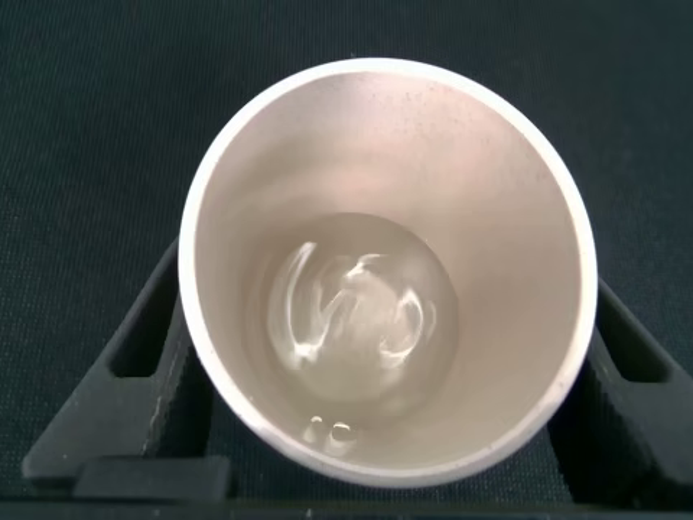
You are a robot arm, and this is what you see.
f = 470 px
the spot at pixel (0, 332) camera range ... 16 cm
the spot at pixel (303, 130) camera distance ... 9 cm
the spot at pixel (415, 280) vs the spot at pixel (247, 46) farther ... the spot at pixel (247, 46)
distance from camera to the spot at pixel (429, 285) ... 12 cm
